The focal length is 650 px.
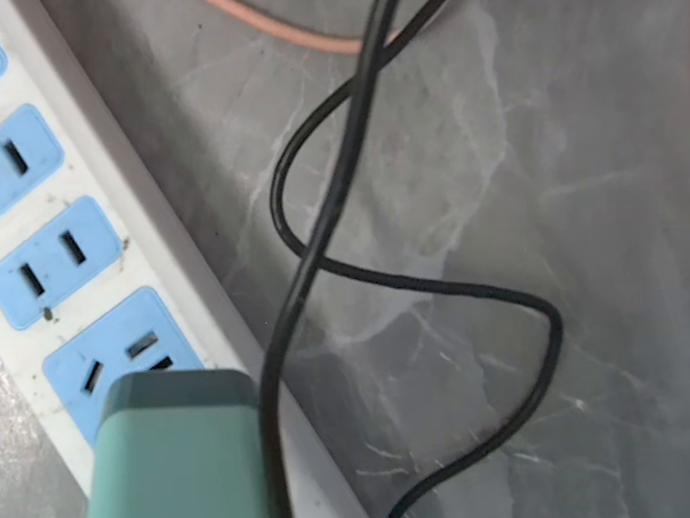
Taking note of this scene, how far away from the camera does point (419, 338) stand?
0.585 feet

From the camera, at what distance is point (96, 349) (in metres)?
0.14

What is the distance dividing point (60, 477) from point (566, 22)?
17.5 cm

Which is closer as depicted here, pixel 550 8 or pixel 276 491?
pixel 276 491

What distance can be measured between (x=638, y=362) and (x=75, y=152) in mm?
146

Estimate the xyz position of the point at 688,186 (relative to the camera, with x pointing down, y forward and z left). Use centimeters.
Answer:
(-1.6, 17.9, -7.9)

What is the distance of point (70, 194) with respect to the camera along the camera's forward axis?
0.461ft

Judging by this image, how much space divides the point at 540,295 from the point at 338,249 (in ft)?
0.17

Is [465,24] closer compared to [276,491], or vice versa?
[276,491]

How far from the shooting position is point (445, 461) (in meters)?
0.18

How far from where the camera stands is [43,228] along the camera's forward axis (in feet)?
0.46

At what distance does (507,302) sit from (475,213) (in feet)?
0.07

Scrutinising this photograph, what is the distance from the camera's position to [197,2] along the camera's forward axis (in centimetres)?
16.7

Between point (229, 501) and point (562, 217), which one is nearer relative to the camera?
point (229, 501)

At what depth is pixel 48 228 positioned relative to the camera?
0.14m

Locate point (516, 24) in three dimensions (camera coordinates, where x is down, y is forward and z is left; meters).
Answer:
(-0.053, 0.173, -0.039)

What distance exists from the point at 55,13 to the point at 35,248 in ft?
0.21

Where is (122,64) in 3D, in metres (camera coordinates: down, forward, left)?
(-0.049, 0.167, 0.061)

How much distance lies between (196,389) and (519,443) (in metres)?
0.11

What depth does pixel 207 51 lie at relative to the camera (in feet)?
0.55

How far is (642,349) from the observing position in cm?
18.2
